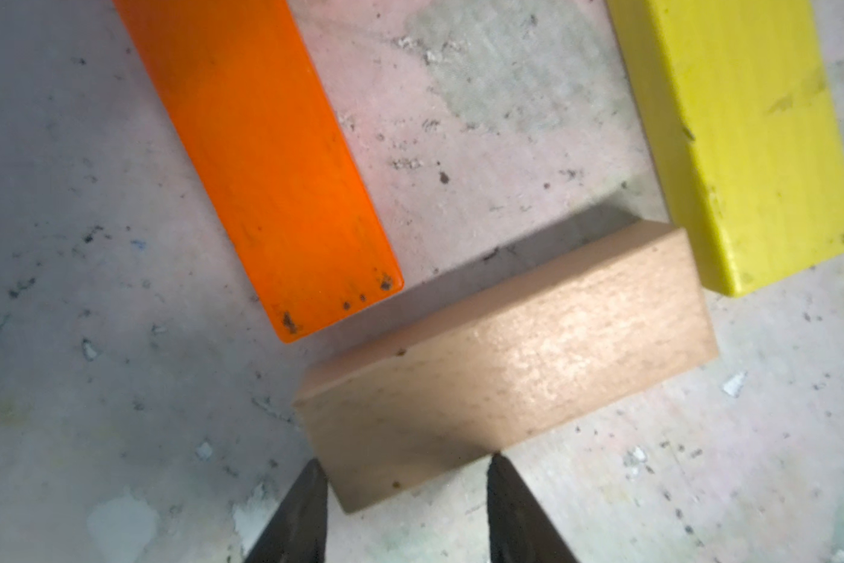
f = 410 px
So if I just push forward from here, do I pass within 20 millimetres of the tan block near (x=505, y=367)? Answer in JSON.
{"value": false}
